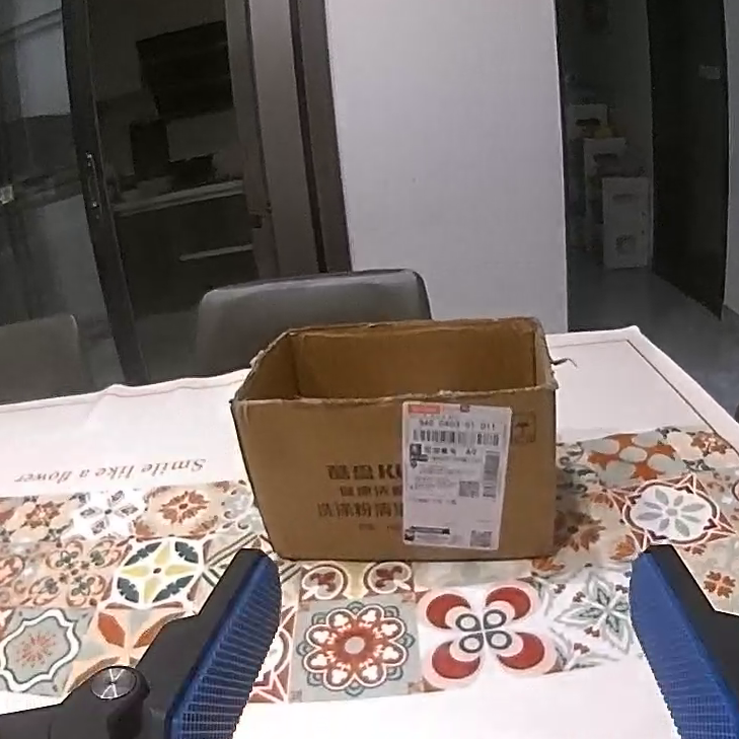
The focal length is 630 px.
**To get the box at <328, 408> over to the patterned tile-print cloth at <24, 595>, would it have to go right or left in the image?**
left

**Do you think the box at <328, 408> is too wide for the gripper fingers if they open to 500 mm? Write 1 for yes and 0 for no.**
0

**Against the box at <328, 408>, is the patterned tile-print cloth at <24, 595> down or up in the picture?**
down

